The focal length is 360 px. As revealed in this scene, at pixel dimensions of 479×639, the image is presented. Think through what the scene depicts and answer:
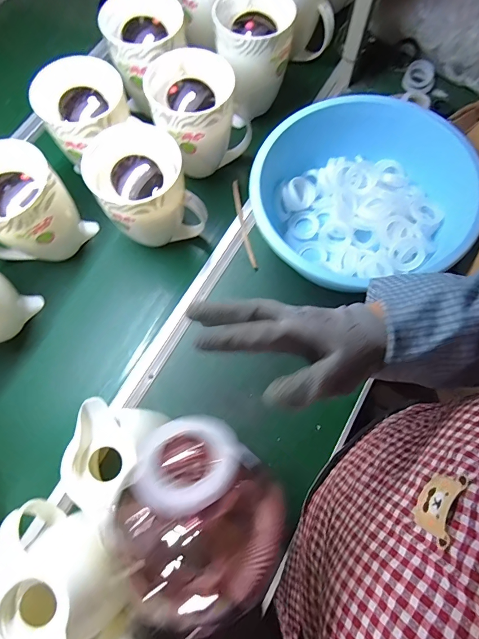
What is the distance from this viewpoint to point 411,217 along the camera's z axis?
0.65m

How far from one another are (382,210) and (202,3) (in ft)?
1.85

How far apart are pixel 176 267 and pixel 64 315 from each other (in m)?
0.24

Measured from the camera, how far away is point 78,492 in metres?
0.41

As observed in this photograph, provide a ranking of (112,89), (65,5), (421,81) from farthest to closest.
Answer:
(65,5)
(421,81)
(112,89)

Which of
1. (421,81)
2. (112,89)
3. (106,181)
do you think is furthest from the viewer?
(421,81)

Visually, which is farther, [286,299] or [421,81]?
[421,81]

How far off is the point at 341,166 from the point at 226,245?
0.26 metres

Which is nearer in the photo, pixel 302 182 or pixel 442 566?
pixel 442 566

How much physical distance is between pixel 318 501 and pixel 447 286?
0.26 m

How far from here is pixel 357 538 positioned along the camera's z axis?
11.06 inches

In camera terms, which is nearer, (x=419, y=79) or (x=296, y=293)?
(x=296, y=293)

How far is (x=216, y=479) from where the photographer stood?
216 mm

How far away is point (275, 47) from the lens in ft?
2.19

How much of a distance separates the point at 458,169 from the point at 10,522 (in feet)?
2.74

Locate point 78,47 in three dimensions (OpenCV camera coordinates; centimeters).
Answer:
(-49.2, -83.0, 110.9)

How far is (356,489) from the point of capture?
0.35 meters

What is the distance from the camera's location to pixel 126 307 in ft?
2.37

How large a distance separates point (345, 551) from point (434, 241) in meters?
0.56

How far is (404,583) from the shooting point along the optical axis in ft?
0.74

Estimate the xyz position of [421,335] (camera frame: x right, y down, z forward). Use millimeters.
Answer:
(145, 13, 291)

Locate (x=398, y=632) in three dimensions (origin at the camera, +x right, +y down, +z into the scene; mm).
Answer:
(91, 180, 209)

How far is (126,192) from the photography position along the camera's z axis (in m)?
0.59
